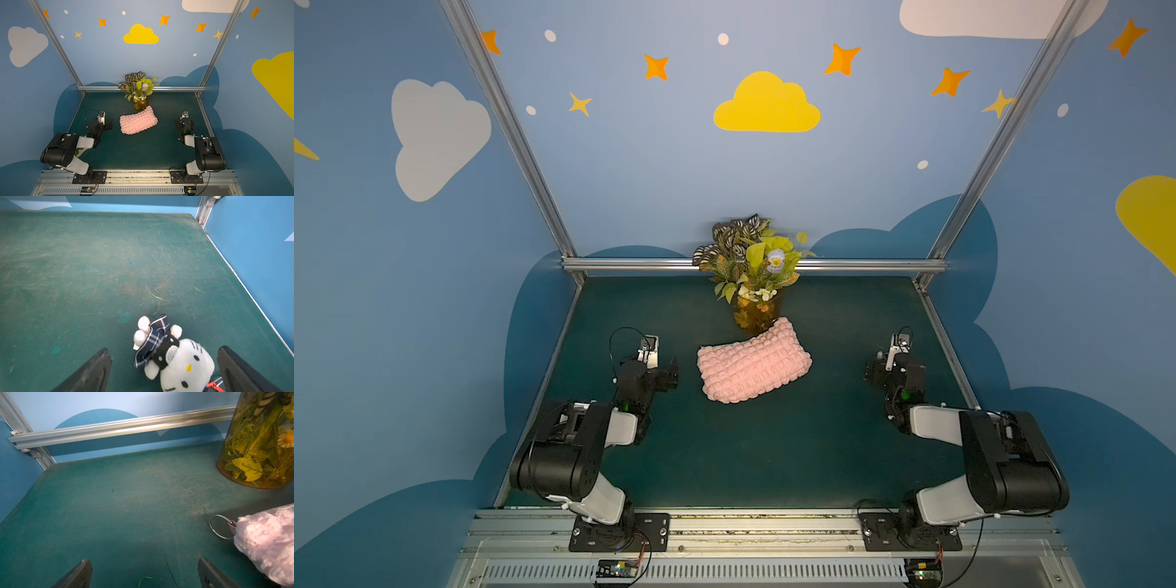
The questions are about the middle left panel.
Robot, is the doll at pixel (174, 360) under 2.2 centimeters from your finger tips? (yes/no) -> No.
